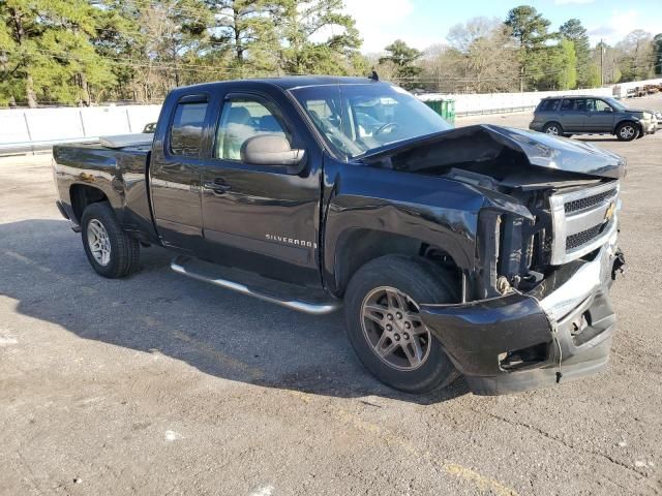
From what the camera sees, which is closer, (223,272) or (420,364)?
(420,364)

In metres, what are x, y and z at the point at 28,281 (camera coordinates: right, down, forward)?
(-3.32, 0.37, 6.21)

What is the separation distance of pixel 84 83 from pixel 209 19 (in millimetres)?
10495

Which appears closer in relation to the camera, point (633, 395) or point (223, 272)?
point (633, 395)

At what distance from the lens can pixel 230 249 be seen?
454cm

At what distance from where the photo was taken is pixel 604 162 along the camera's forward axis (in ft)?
11.0

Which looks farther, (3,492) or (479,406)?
(479,406)

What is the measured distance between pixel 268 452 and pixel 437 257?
1534mm

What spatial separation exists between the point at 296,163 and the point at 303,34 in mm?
45543

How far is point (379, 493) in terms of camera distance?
2.68 m

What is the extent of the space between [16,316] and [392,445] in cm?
387

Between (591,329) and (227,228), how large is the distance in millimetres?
2689

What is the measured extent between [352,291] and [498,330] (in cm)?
106

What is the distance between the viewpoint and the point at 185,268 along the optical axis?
5.05m

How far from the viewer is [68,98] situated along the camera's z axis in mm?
39969

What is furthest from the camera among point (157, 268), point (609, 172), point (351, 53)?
point (351, 53)

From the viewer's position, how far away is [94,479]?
2852mm

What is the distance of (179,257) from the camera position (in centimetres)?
534

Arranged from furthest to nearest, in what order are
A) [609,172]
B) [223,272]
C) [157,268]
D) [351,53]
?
[351,53]
[157,268]
[223,272]
[609,172]

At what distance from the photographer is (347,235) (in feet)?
11.9

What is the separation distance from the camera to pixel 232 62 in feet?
146

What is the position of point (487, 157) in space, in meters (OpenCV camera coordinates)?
(0.89, -0.52, 3.23)

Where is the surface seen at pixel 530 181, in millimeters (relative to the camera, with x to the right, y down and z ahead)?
(1099, -368, 3127)
